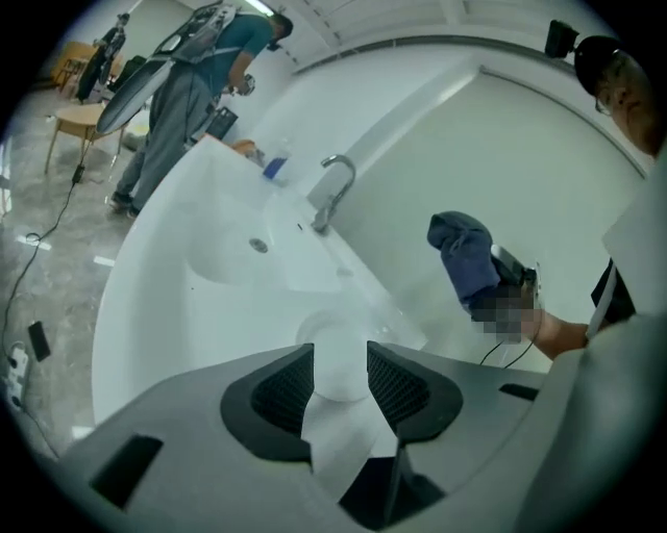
### Which is closer to the camera if you compare the spot at <265, 156> and the spot at <323, 189>? Return JSON.
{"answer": "spot at <323, 189>"}

### By how much does the camera's distance to the spot at <276, 180> exceed its distance to the spot at <420, 289> (cm)? Return JSON.
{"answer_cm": 14.9}

### What's the length of the vector from the spot at <276, 180> to the spot at <323, 189> (cm)? Return JSON.
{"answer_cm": 25.5}

### Of the spot at <440, 202> and the spot at <474, 245>, which has the smaller depth? Return JSON.
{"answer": "spot at <474, 245>"}

